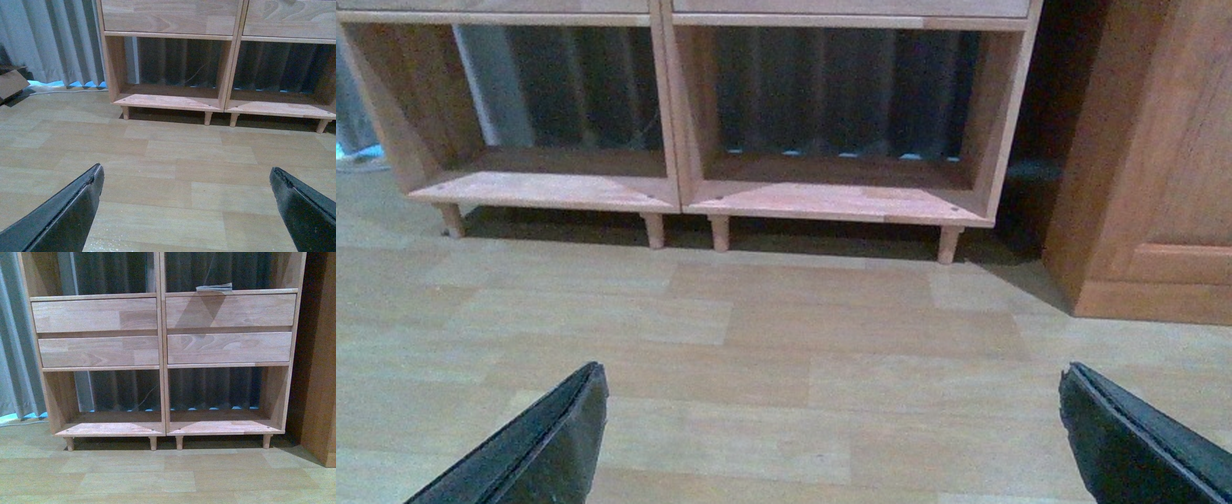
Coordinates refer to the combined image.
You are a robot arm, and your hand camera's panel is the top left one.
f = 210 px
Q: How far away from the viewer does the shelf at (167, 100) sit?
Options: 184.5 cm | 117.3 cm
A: 117.3 cm
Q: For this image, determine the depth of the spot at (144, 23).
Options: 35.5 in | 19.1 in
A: 35.5 in
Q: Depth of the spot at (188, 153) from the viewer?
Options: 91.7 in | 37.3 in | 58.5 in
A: 37.3 in
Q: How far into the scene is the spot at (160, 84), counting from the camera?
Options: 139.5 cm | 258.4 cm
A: 139.5 cm
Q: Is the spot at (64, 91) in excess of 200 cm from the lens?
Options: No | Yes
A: No
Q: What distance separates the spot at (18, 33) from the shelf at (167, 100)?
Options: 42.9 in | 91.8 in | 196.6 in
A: 42.9 in
